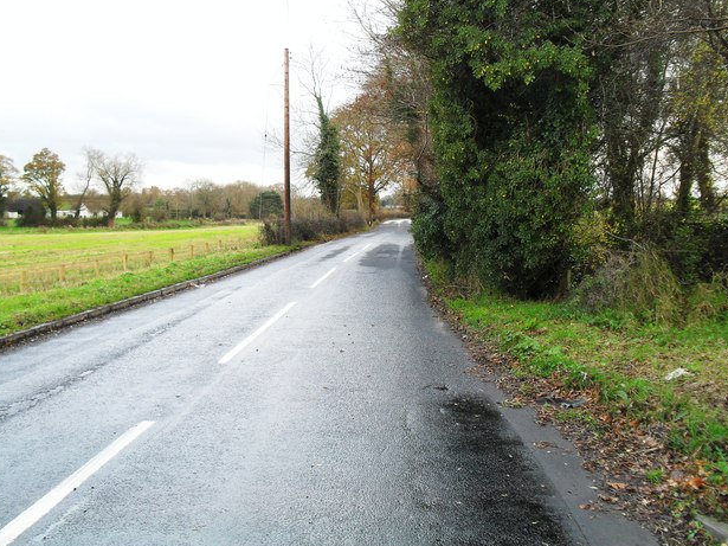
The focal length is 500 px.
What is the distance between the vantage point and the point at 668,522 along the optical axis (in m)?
3.41

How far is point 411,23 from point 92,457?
9.59 m

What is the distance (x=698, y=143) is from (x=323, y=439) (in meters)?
9.02

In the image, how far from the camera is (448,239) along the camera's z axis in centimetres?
1416

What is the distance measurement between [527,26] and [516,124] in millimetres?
1814

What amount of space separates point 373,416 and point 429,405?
0.72 meters

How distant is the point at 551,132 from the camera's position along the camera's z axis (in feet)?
30.1

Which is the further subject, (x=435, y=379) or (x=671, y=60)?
(x=671, y=60)

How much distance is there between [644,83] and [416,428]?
8400 millimetres

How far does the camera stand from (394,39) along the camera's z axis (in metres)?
12.3

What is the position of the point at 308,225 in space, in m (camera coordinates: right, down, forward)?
(-3.91, -3.33, 35.36)

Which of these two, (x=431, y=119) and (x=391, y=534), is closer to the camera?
(x=391, y=534)

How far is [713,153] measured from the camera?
31.0 feet

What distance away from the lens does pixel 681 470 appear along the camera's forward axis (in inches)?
156

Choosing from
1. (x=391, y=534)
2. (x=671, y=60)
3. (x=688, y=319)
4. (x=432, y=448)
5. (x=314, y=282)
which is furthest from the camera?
(x=314, y=282)

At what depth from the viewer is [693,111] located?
889 centimetres

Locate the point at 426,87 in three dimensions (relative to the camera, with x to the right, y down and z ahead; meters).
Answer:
(1.72, -5.09, 13.76)

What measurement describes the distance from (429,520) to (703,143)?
9.27 m

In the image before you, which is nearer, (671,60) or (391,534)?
(391,534)

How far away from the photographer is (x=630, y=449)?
4452mm

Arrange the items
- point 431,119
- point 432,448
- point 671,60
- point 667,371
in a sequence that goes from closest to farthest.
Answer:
point 432,448 < point 667,371 < point 671,60 < point 431,119

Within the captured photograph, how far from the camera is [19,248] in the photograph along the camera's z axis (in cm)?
4165

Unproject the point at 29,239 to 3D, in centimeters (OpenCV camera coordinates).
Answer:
(-3489, -346, 5249)
